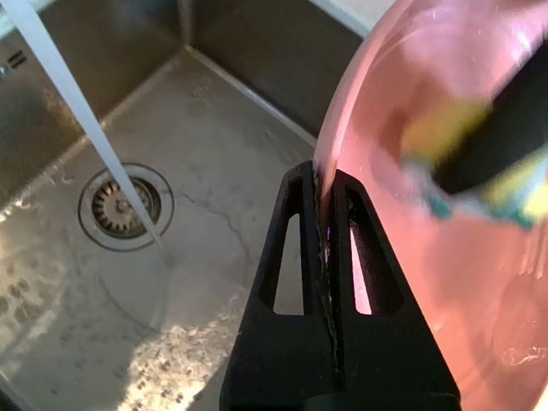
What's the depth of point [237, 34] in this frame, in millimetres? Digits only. 577
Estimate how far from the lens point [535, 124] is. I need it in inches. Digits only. 5.3
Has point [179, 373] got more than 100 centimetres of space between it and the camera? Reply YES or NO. NO
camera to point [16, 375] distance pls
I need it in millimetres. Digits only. 506
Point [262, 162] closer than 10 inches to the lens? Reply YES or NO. NO
